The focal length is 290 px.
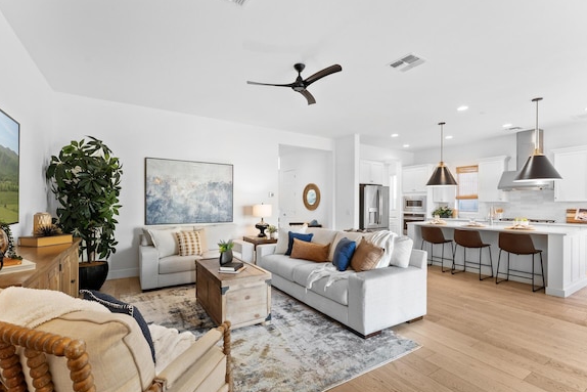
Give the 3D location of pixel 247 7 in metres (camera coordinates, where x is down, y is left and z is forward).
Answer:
(-1.50, 0.37, 2.32)

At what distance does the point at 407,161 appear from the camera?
28.8ft

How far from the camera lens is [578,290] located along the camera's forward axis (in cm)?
420

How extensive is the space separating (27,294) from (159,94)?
3.85m

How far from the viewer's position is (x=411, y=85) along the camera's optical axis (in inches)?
153

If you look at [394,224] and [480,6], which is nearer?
[480,6]

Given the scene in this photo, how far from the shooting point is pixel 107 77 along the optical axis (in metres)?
3.53

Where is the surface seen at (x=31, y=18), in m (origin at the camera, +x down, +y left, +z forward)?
(-1.50, 2.23, 2.39)

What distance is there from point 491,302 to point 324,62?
3.56 m

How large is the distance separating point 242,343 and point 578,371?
2.61 meters

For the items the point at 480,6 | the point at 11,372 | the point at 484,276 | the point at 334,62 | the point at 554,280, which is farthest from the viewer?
the point at 484,276

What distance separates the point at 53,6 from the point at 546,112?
6.79 meters

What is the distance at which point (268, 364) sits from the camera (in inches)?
85.5

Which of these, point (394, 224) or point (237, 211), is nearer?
point (237, 211)

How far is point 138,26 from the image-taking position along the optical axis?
8.29ft

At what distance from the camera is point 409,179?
8372 mm

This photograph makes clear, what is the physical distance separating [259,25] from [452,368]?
3220mm

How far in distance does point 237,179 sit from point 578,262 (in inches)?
217

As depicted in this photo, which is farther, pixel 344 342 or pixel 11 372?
pixel 344 342

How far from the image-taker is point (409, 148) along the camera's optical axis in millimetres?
8407

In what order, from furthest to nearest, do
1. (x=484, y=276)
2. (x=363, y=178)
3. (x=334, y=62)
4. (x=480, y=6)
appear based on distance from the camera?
1. (x=363, y=178)
2. (x=484, y=276)
3. (x=334, y=62)
4. (x=480, y=6)

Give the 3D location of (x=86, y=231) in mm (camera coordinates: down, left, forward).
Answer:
(466, 2682, 3598)

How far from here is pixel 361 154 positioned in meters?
7.76
